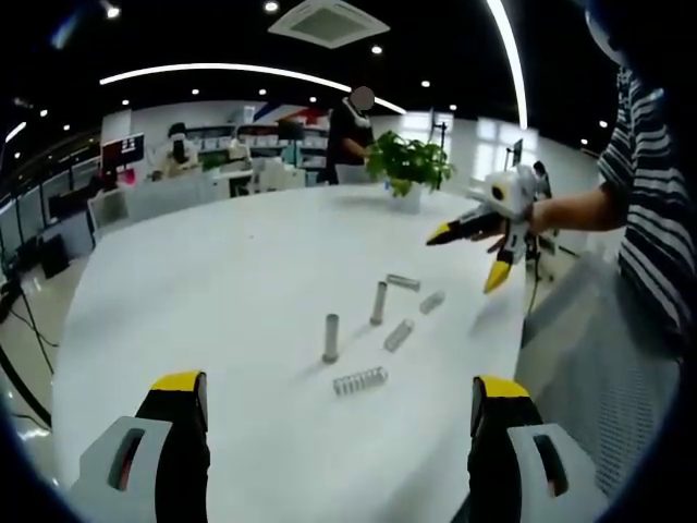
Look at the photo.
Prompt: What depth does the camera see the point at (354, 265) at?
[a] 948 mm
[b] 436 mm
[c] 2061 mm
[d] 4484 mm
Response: b

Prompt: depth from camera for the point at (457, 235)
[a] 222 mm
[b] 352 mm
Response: b

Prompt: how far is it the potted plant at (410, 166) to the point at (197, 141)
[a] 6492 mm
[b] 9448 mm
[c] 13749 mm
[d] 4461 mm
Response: d

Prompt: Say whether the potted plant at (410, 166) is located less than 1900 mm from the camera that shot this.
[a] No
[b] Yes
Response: b

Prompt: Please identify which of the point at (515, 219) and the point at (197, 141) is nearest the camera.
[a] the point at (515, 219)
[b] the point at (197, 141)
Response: a

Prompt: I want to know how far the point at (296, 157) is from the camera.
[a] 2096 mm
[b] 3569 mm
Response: b

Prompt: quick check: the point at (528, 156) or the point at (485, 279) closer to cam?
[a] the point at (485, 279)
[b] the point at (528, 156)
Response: a

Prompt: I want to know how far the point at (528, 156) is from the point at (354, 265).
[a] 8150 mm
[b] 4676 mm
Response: b

